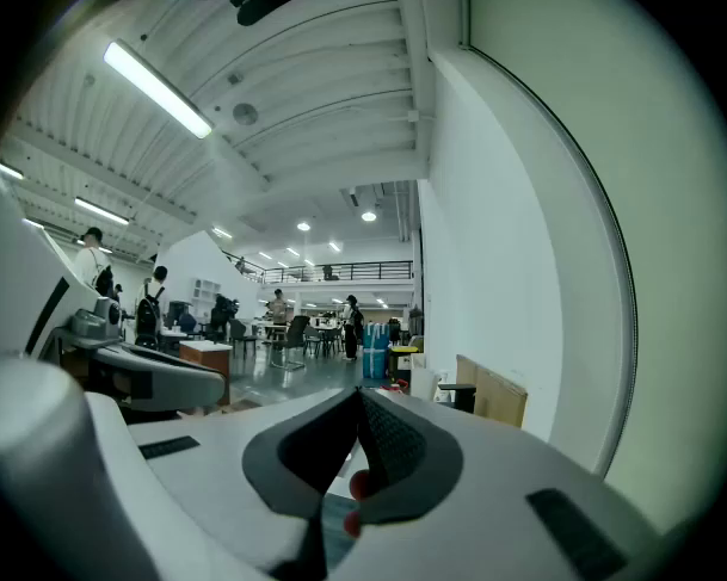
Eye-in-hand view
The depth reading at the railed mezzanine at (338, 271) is 527.4 centimeters.
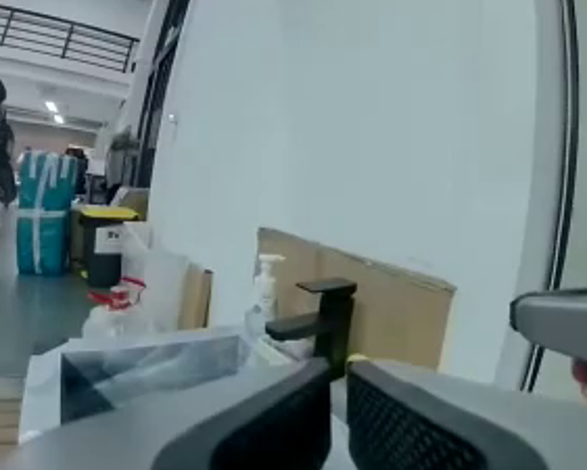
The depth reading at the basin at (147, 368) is 55.7 centimeters.
